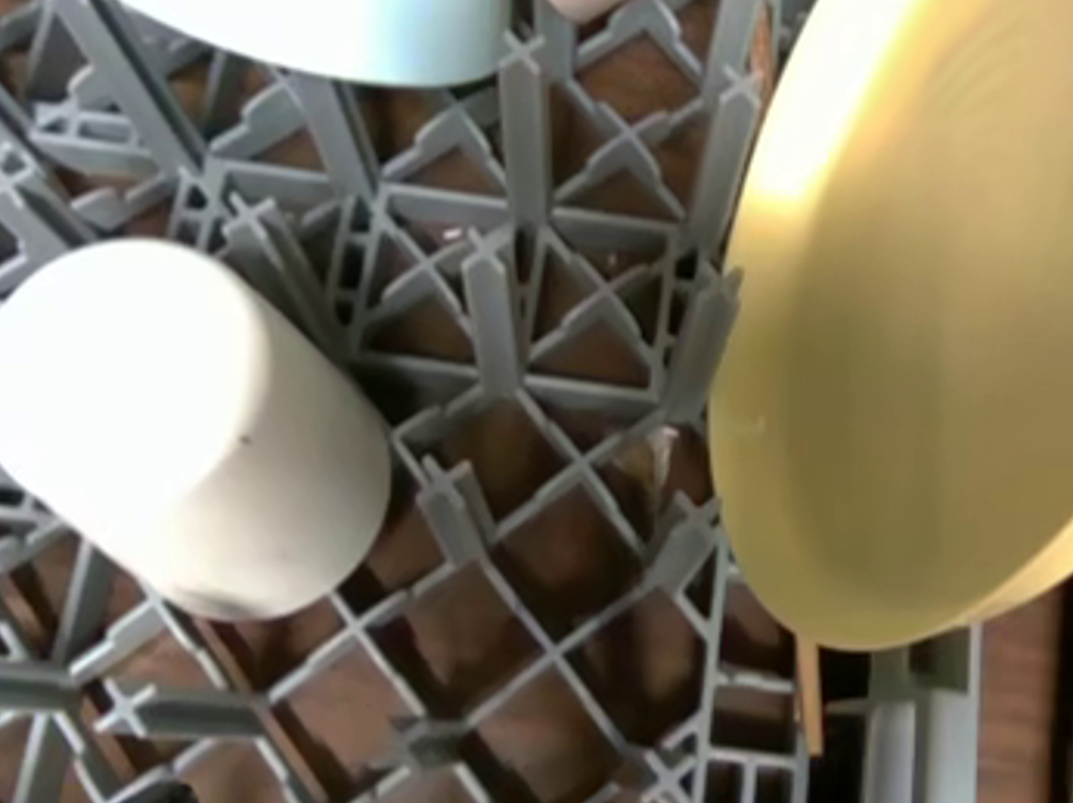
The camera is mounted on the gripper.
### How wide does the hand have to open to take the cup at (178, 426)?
5.8 cm.

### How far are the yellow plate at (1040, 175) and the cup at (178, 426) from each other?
17.8 cm.

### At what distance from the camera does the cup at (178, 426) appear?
19.2 cm.

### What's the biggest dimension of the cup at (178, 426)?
9.9 cm.

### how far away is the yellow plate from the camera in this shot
20.5 cm.

